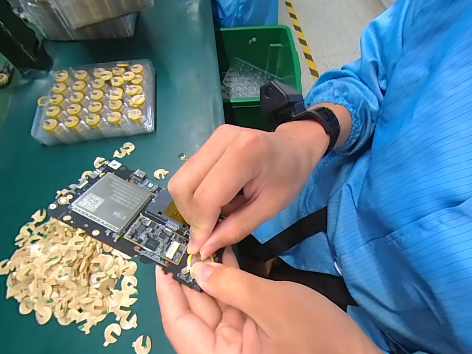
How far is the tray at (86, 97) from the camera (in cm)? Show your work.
Edges: (36, 110), (156, 94)
Actual size ~ 20.0 cm
Size in the image = sqrt((156 - 36)**2 + (110 - 94)**2) = 121 px
Focal length ~ 230 px
Depth = focal length * actual size / size in the image = 230 * 20.0 / 121 = 38.0 cm
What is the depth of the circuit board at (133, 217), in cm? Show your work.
Edges: (48, 210), (200, 288)
Actual size ~ 13.5 cm
Size in the image = sqrt((200 - 48)**2 + (288 - 210)**2) = 171 px
Depth = focal length * actual size / size in the image = 230 * 13.5 / 171 = 18.2 cm
